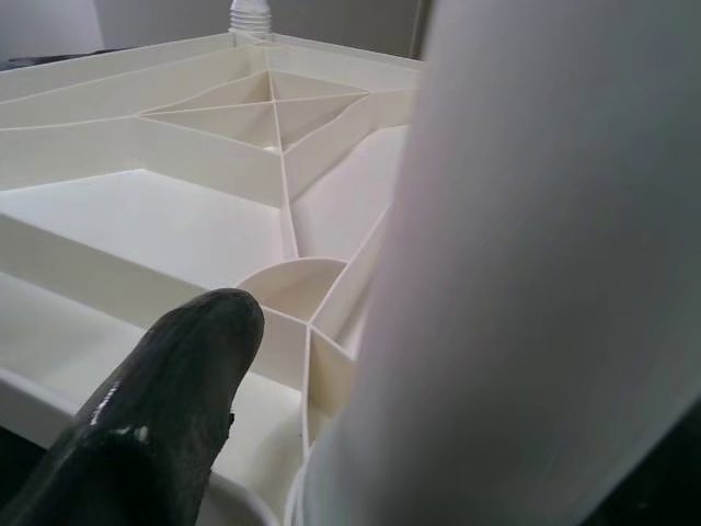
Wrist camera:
what depth is the spot at (507,145) at
=> 4.4 centimeters
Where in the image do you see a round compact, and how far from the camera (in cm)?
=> not in the image
Given the spot at (306,372) and the thick white leg @ (526,273), return the one farther from the camera.
=> the spot at (306,372)
